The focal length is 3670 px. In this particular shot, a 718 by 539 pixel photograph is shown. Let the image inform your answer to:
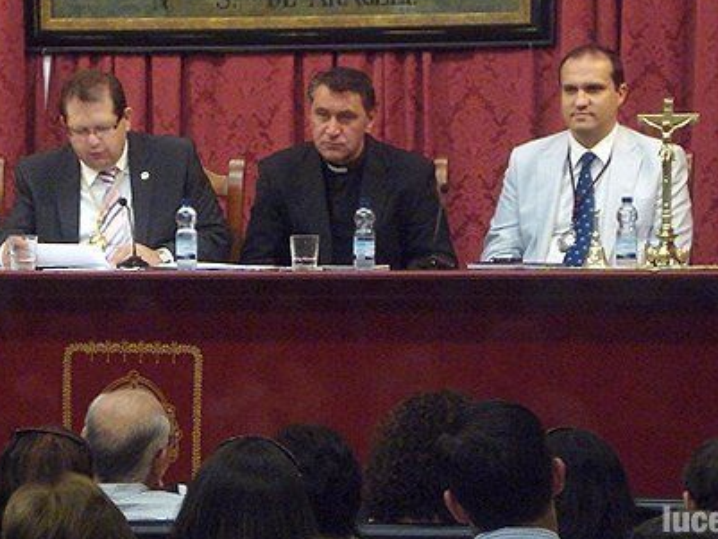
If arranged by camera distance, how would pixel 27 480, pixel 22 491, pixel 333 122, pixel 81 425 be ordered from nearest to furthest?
pixel 22 491
pixel 27 480
pixel 81 425
pixel 333 122

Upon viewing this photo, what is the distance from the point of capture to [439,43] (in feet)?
47.6

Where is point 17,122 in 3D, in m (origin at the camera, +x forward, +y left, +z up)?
(14.83, 1.39, 0.60)

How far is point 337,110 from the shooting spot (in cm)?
1269

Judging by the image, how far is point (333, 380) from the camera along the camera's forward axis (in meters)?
10.4

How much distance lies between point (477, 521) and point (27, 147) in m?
9.14

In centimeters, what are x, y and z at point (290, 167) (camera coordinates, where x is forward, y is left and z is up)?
(1309, 24, 36)

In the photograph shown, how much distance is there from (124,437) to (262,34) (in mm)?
7352

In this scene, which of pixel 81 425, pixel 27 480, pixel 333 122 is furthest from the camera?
pixel 333 122

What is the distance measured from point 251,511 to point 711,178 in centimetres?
861

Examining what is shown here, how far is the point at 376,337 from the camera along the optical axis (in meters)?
10.4

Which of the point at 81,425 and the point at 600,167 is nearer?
the point at 81,425

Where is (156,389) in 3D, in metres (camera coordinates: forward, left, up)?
(10.47, 0.58, -0.34)

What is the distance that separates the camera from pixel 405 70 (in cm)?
1462

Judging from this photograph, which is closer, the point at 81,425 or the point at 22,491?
the point at 22,491

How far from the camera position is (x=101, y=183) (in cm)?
1295

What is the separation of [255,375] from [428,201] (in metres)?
2.43

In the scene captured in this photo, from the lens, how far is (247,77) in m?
14.8

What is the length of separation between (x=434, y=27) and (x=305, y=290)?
423cm

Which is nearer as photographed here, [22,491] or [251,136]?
[22,491]

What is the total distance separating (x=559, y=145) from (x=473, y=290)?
286cm

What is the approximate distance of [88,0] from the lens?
1484 cm

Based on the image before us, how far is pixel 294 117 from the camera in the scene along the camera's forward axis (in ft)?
48.7
